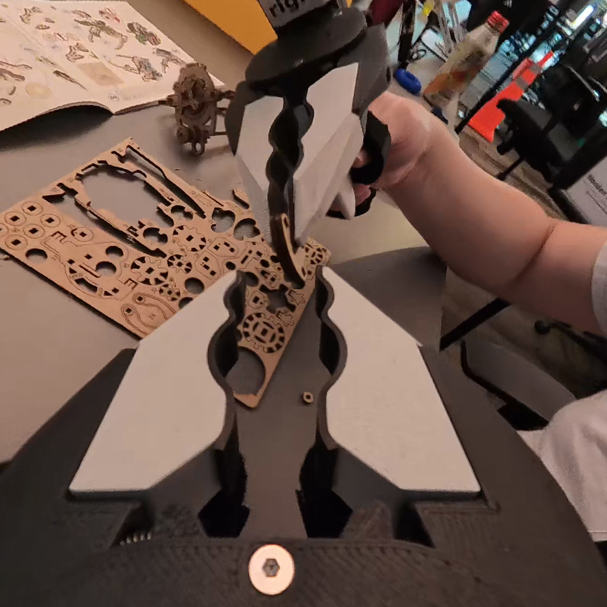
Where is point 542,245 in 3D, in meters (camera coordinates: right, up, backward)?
(0.238, 0.058, -0.399)

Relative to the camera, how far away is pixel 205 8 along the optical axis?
0.474 meters

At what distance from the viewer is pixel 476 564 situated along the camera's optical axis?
2.17 inches

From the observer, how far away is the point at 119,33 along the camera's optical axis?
0.365 meters

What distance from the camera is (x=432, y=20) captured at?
1.428 metres

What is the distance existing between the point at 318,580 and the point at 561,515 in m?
0.041

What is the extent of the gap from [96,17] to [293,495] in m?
0.459

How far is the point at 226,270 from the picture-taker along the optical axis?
265 mm

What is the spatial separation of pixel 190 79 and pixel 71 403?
0.966 ft

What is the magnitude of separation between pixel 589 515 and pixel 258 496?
25.6cm

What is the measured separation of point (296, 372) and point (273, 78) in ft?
0.575

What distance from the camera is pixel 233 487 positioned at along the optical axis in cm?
19.1

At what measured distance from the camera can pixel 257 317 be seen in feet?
0.836

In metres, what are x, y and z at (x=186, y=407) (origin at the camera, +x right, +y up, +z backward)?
(-0.025, -0.022, -0.077)

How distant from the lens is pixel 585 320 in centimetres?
38.4

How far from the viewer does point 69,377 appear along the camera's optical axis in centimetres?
18.0

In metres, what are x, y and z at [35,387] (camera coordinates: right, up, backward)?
(-0.128, -0.040, -0.170)
